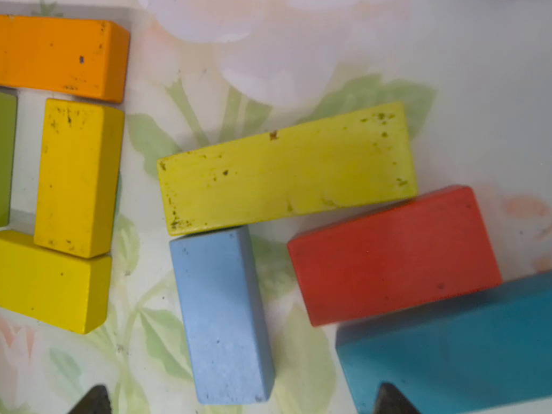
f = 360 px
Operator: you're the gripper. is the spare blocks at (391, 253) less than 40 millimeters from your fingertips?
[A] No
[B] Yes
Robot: A
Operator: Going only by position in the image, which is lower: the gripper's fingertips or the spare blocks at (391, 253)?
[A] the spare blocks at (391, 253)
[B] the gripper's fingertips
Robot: B
